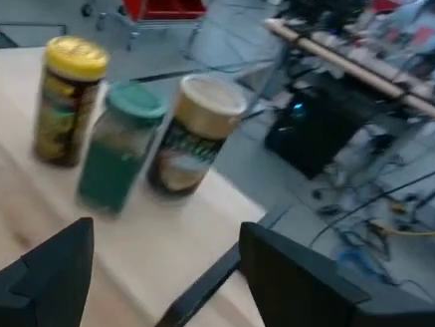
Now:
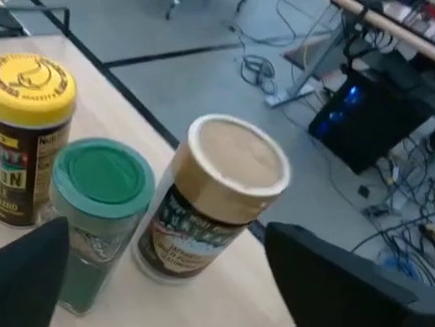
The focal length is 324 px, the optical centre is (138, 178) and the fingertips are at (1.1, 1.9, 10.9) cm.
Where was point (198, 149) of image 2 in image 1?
[188, 88]
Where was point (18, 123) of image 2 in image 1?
[74, 76]
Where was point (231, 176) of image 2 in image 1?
[210, 103]
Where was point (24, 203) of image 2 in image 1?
[69, 143]
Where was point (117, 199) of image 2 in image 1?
[147, 105]
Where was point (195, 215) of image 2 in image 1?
[189, 135]
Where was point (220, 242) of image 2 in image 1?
[207, 155]
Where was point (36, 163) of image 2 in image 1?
[79, 110]
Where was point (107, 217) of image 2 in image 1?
[143, 116]
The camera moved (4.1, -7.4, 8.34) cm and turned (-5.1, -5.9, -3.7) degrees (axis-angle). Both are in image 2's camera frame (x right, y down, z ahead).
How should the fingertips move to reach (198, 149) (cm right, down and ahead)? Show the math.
Same point in image 1: (188, 88)
Lens distortion: small
With the camera's turn undone = (188, 88) rotated by (5.1, 5.9, 3.7) degrees = (232, 58)
Disparity in y = 58 − 149 = -91 px
Pixels from centre = 58 − 178 = -120 px
Depth = (focal length × move down − pixels from centre × move ahead) / disparity = (324 × (-7.4) − (-120) × 8.34) / (-91) = (-2397.6 − (-1000.8)) / (-91) = -1396.8 / (-91) = 15.3 cm
Right of the camera = (x − centre x) × depth / focal length = (198 − 138) × 15.3 / 324 = 2.8 cm
Down from the camera = (y − centre y) × depth / focal length = (149 − 178) × 15.3 / 324 = -1.4 cm
From the fingertips = (right, down, depth) − fingertips = (2.8, -1.4, 15.3) − (1.1, 1.9, 10.9) = (1.7, -3.3, 4.4) cm
Would closing now pinch that exact spot? no
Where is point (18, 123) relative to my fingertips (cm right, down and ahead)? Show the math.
Same point in image 1: (74, 76)
Lens distortion: small
With the camera's turn undone = (74, 76) rotated by (5.1, 5.9, 3.7) degrees = (114, 42)
Disparity in x = 114 − 18 = 96 px
Pixels from centre = 114 − 138 = -24 px
Depth = (focal length × move right − pixels from centre × move ahead) / disparity = (324 × 4.1 − (-24) × 8.34) / 96 = (1328.4 − (-200.16)) / 96 = 1528.56 / 96 = 15.9 cm
Right of the camera = (x − centre x) × depth / focal length = (18 − 138) × 15.9 / 324 = -5.9 cm
Down from the camera = (y − centre y) × depth / focal length = (123 − 178) × 15.9 / 324 = -2.7 cm
From the fingertips = (right, down, depth) − fingertips = (-5.9, -2.7, 15.9) − (1.1, 1.9, 10.9) = (-7.0, -4.6, 5.0) cm
Would closing now pinch that exact spot? no
